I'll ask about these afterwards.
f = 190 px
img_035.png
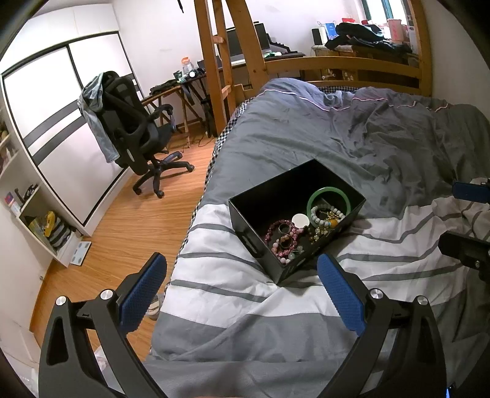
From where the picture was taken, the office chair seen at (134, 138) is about 111.6 centimetres away.
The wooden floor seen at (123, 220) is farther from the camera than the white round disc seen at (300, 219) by 106.2 centimetres.
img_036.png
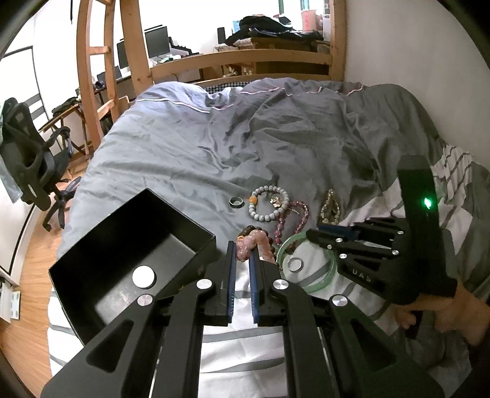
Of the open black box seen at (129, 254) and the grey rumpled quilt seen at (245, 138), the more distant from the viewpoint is the grey rumpled quilt.
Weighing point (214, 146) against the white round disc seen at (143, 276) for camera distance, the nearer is the white round disc seen at (143, 276).
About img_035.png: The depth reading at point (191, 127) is 223.5 centimetres.
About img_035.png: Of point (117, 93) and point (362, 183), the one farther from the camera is point (117, 93).
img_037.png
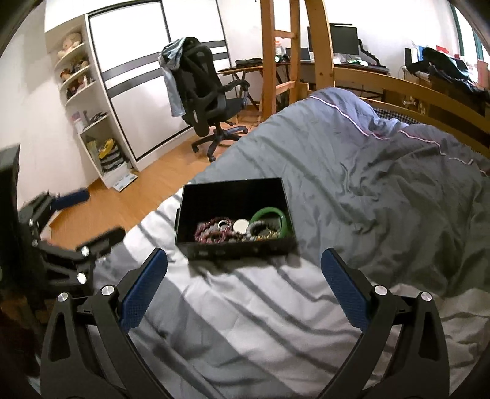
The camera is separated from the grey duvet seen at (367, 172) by 37.5 centimetres.
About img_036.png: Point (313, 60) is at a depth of 78.0 centimetres.
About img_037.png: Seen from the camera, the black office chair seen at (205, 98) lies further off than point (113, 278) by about 103.7 centimetres.
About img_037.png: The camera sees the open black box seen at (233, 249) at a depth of 27.4 centimetres.
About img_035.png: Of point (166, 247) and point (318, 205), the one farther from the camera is point (166, 247).
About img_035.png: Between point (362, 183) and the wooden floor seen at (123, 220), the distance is 163.9 centimetres.
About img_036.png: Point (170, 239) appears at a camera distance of 24.0 centimetres.
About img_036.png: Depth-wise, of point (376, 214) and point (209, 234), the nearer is point (209, 234).
